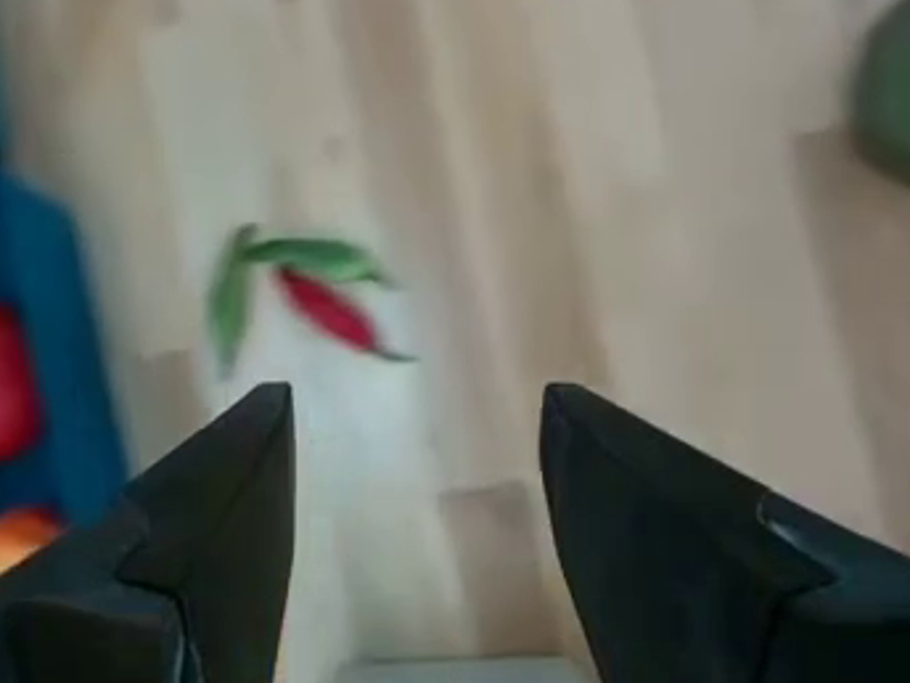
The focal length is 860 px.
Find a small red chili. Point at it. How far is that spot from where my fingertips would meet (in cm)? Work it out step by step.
Where the fingertips would meet: pixel (418, 429), depth ≈ 11.0 cm
Small red chili: pixel (321, 305), depth ≈ 37.3 cm
Forward = object depth − fingertip depth = 37.3 − 11.0 = 26.3 cm
Right of the fingertips ≈ -1.8 cm
Down from the fingertips ≈ -0.8 cm
Distance = √(forward² + right² + down²) = √(26.3² + (-1.8)² + (-0.8)²) = 26.4 cm
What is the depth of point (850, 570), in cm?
6.1
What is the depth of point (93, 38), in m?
0.409
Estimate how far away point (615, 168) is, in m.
0.356
